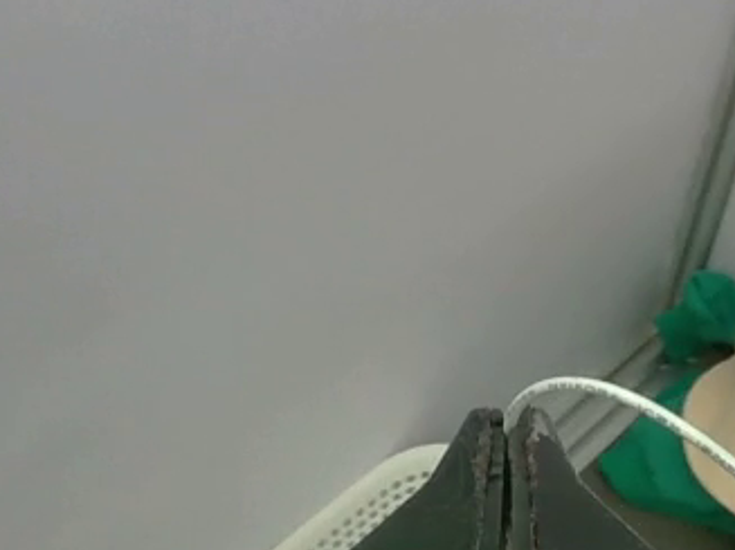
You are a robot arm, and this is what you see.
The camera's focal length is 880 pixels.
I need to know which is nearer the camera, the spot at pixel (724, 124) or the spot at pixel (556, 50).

the spot at pixel (556, 50)

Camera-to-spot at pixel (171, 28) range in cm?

35.2 centimeters

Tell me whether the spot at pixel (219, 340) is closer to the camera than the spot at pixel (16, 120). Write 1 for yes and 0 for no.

0

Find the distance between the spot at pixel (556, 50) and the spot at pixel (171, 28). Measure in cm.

25.9 centimeters

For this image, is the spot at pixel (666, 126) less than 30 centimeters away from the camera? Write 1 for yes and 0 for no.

0

